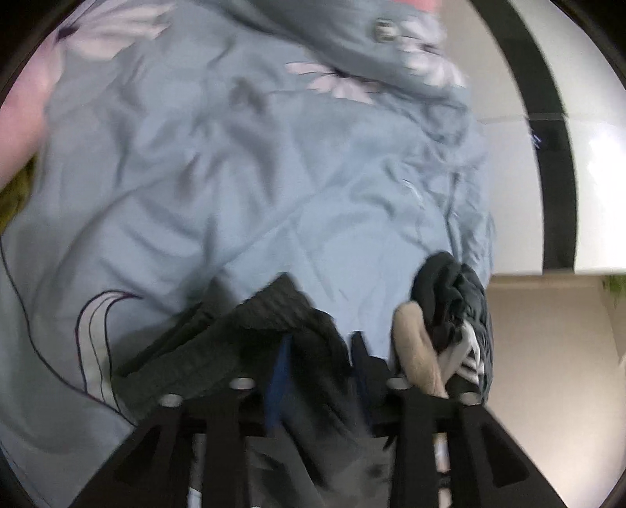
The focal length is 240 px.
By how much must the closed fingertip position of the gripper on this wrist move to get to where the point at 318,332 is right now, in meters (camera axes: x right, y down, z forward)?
(0.001, -0.002, 0.001)

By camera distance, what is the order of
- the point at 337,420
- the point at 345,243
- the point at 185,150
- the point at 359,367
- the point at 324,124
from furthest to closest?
the point at 345,243
the point at 324,124
the point at 185,150
the point at 337,420
the point at 359,367

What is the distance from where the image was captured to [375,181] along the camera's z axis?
301 millimetres

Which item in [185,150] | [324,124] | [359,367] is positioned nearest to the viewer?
[359,367]

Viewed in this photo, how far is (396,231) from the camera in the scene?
0.357 meters

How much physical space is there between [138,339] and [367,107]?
0.340 m

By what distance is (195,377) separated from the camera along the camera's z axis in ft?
0.360

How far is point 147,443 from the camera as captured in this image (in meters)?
0.045

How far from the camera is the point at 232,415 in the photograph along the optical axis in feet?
0.199

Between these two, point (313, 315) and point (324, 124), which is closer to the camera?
point (313, 315)

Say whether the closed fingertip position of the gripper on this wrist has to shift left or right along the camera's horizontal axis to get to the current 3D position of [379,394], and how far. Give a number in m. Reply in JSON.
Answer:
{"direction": "right", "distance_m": 0.022}

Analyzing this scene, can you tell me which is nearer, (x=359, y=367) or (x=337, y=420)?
(x=359, y=367)

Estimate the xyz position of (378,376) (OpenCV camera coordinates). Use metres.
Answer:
(0.024, 0.039, 0.085)

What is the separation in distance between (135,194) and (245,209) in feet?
0.292

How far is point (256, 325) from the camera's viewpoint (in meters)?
0.130

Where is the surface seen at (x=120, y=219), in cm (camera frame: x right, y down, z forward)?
(-13.9, -3.9, 12.6)

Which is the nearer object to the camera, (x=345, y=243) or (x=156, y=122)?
(x=156, y=122)

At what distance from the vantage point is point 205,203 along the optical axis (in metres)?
0.154

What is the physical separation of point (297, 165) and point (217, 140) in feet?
0.237

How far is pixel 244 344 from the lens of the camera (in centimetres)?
12.7

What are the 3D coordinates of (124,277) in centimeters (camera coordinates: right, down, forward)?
(-12.9, 0.2, 12.4)

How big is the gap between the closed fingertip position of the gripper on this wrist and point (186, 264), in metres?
0.103

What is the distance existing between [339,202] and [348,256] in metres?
0.065

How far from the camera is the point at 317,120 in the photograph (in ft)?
0.650

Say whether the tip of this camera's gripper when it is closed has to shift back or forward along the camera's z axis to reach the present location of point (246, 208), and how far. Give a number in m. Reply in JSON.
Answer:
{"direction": "forward", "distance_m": 0.040}

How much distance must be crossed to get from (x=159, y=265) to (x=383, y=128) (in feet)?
0.988

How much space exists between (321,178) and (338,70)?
170mm
